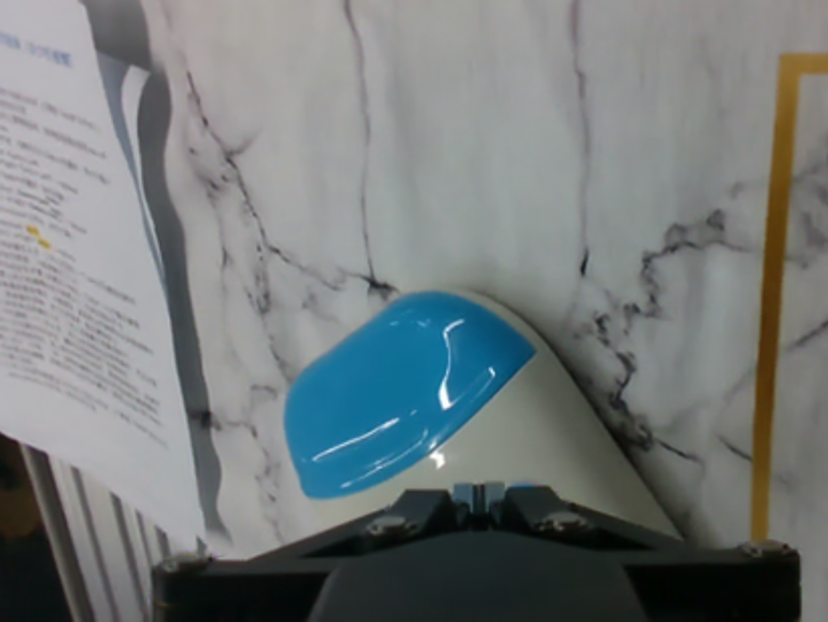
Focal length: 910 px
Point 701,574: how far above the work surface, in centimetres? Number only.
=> 14.8
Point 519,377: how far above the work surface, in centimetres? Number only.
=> 2.1
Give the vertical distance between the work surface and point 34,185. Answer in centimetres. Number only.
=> 0.0
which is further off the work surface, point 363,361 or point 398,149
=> point 363,361
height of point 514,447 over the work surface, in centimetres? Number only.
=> 2.9
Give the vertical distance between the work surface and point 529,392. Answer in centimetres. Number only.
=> 2.1
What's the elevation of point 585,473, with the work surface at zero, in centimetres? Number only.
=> 2.2
